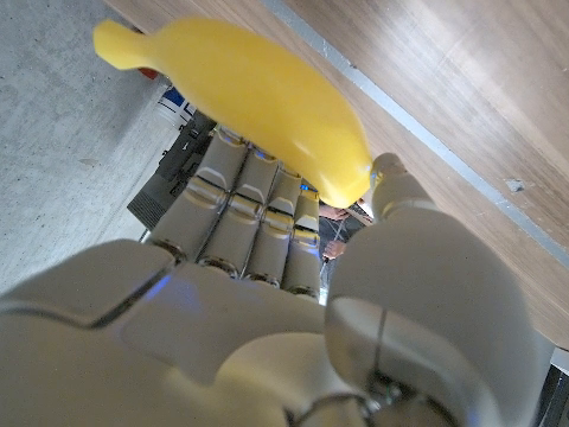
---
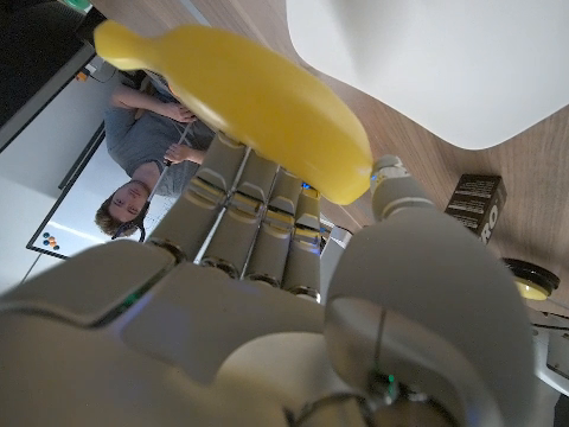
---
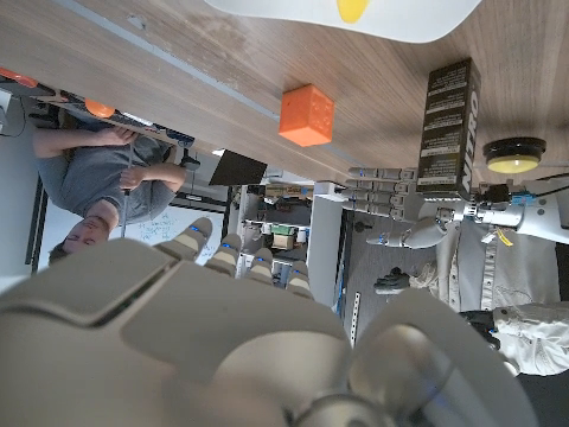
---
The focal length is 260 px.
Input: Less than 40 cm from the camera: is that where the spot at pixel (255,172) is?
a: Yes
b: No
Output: b
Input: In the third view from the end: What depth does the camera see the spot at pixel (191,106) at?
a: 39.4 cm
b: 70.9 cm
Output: b
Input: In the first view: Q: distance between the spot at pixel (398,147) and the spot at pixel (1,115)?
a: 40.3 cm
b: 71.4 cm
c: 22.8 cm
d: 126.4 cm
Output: b
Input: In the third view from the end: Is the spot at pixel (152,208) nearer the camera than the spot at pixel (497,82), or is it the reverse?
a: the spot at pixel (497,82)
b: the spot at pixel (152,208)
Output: a
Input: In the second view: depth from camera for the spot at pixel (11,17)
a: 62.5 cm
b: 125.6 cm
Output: a
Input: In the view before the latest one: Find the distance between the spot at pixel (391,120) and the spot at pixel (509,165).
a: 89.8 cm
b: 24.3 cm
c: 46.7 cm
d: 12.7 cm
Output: d
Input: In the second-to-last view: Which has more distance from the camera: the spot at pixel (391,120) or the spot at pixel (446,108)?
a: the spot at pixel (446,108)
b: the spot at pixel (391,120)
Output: b
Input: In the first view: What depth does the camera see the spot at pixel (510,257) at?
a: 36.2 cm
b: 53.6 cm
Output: a
